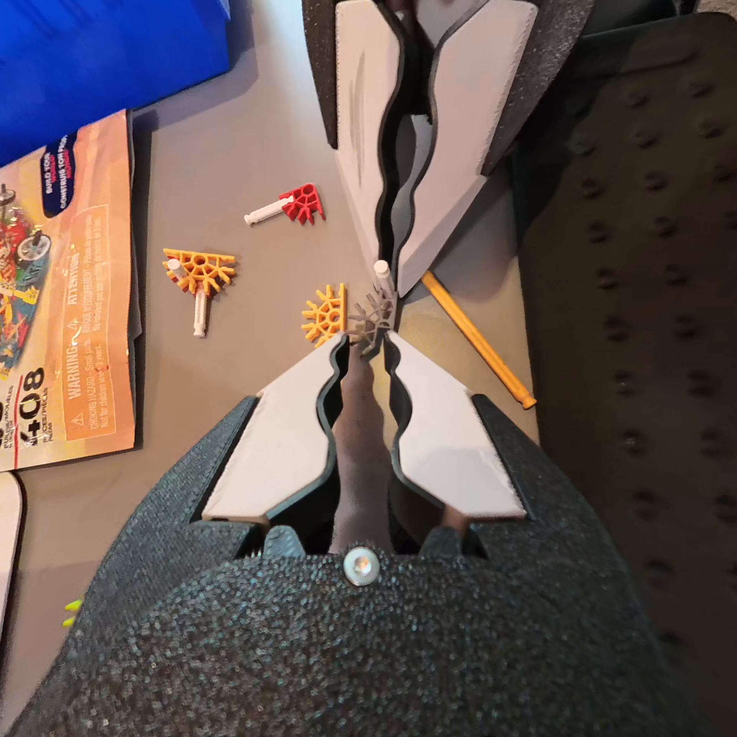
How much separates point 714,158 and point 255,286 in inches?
8.73

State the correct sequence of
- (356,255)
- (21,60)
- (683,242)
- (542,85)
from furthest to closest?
(21,60)
(356,255)
(683,242)
(542,85)

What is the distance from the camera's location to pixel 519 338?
0.15 m

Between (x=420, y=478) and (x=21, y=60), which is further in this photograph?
(x=21, y=60)

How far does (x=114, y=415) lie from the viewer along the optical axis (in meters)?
0.18

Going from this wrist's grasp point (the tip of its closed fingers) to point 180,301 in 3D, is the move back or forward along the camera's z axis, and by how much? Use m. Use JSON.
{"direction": "forward", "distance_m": 0.045}

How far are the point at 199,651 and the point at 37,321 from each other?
263 millimetres

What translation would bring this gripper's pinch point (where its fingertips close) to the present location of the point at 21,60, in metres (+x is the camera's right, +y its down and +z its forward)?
(-0.223, -0.183, 0.047)

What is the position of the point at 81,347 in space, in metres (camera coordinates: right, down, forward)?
(-0.172, -0.013, 0.186)

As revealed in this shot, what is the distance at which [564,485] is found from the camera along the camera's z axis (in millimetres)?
68

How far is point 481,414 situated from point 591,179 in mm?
127

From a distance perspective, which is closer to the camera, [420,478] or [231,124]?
[420,478]

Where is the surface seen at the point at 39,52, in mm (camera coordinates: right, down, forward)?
(-209, -201, 197)

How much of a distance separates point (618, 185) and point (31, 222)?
1.208 ft

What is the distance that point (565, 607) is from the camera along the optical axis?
0.05 meters

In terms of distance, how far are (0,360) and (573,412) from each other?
0.35 meters

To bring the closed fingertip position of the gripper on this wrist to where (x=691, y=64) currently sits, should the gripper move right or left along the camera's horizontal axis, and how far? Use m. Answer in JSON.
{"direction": "right", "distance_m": 0.143}

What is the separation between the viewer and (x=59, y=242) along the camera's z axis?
20.9 cm

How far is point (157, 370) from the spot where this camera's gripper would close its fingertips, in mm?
136

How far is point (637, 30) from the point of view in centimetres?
14.5

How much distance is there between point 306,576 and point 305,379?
0.200ft

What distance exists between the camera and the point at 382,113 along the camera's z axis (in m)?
0.11

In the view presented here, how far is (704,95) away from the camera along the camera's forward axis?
13.3cm

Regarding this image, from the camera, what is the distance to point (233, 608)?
0.05 meters

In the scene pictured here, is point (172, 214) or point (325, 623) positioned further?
point (172, 214)

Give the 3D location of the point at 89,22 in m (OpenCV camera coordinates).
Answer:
(-0.169, -0.210, 0.188)

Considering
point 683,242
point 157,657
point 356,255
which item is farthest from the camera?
point 356,255
